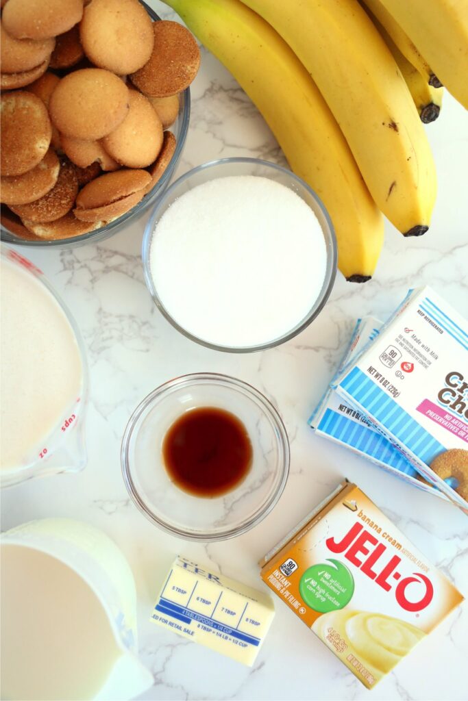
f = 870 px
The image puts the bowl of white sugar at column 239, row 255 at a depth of 0.410 meters.
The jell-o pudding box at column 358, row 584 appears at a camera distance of 0.443 meters.
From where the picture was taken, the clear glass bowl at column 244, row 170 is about 0.444 meters away.
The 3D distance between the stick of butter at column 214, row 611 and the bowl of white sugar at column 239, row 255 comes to 0.182 meters.
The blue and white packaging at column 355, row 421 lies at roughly 0.444 meters from the camera.
